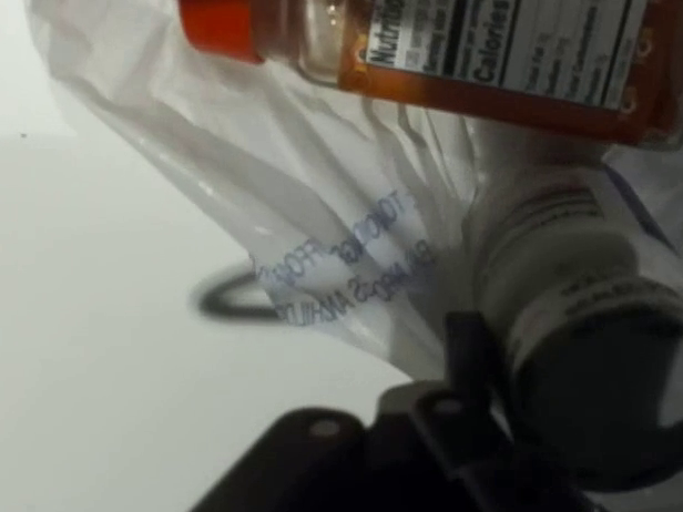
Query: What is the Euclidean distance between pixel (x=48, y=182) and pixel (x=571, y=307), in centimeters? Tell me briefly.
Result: Taking depth into account, pixel (x=48, y=182) and pixel (x=571, y=307) are 15.3 cm apart.
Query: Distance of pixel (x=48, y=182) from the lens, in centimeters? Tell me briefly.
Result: Pixel (x=48, y=182) lies at roughly 23.0 cm from the camera.
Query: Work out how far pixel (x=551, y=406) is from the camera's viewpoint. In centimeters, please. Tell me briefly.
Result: Pixel (x=551, y=406) lies at roughly 13.7 cm from the camera.
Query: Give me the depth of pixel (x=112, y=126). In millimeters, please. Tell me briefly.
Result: Seen from the camera, pixel (x=112, y=126) lies at a depth of 220 mm.
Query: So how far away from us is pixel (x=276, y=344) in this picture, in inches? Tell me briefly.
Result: In this image, the depth of pixel (x=276, y=344) is roughly 9.5 in.
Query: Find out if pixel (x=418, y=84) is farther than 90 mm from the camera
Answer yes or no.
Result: yes
